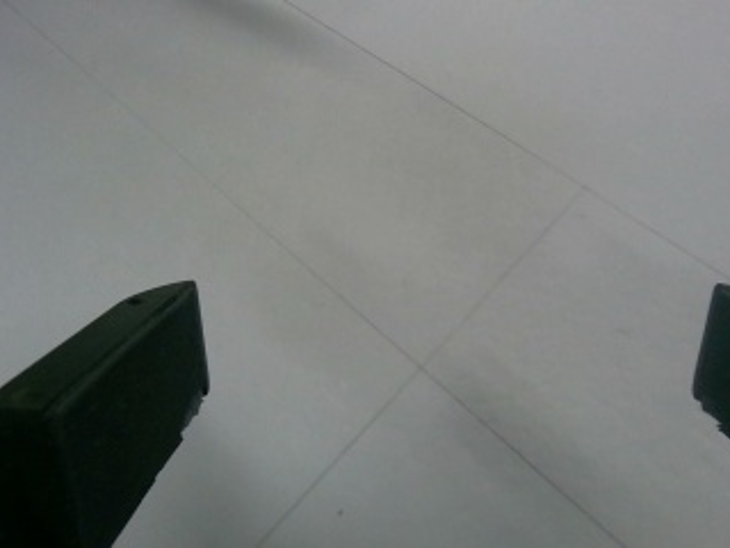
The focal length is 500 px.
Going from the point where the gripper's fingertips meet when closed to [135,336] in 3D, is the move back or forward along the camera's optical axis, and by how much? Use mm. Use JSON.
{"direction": "back", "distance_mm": 37}

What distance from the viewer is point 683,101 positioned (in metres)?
0.19

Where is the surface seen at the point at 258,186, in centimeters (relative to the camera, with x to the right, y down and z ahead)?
(-4.2, -3.5, 20.2)

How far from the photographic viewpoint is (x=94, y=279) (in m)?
0.19

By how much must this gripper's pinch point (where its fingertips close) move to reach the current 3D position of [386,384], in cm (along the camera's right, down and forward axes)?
(-1.0, 3.0, 5.1)

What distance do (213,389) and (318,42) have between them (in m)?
0.16

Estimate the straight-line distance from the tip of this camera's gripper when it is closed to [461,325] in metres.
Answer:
0.06

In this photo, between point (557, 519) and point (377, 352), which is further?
point (377, 352)

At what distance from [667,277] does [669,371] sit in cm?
3.3

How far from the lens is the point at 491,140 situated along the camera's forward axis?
197 millimetres

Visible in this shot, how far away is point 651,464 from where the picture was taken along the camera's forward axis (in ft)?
0.46

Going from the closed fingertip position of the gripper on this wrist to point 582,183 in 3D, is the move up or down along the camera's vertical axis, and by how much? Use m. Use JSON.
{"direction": "up", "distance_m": 0.041}

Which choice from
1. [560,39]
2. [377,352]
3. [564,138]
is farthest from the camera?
[560,39]

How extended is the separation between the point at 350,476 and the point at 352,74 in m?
0.17

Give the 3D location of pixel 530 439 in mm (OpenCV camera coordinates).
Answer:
(51, 51, 149)

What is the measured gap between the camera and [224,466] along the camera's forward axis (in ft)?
0.52

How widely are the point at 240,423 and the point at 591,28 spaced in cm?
21.9

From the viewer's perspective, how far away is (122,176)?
21.2cm

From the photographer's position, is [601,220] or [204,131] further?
[204,131]

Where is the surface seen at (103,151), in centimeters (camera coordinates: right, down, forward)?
(-11.1, -5.2, 22.0)

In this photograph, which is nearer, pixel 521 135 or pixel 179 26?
pixel 521 135

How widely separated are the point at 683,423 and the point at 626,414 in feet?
0.06

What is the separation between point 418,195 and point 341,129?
0.05m

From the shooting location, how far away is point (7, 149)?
0.743 ft

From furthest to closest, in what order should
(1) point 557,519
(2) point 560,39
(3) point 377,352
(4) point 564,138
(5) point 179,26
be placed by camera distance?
(5) point 179,26 → (2) point 560,39 → (4) point 564,138 → (3) point 377,352 → (1) point 557,519

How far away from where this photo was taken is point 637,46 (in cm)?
20.8

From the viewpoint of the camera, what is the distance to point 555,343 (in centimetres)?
16.0
